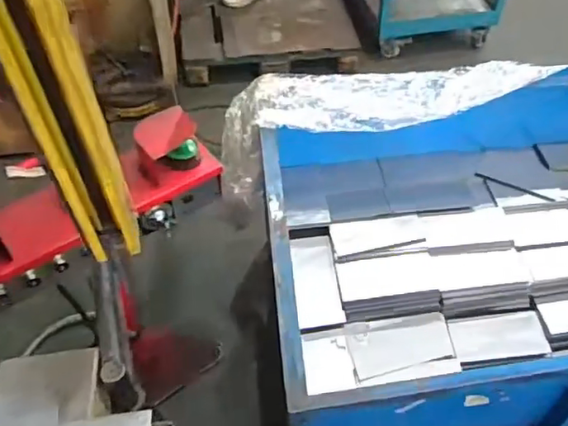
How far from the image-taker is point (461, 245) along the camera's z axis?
61.35 inches

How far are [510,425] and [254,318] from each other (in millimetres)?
802

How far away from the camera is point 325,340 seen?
147.0 cm

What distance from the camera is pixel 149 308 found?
1.790 m

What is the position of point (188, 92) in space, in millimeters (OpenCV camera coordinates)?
(-440, -589, 2862)

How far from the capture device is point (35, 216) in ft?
3.830

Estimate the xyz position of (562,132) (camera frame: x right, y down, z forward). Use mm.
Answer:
(920, -265, 1746)

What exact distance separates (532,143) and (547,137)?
5.0cm

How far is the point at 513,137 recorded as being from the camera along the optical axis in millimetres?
1766

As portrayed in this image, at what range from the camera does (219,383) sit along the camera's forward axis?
1732 millimetres

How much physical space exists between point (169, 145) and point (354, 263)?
62.8 centimetres

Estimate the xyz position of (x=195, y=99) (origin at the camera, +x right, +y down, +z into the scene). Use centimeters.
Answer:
(-41.1, -56.0, 287.6)

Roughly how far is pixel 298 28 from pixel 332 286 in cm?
166.0

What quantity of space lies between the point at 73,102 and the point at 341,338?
1100mm

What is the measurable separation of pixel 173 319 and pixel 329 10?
1752 millimetres

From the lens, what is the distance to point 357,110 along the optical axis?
1.592 m

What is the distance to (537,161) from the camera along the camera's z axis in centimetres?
178.1

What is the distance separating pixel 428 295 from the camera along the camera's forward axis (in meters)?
1.485
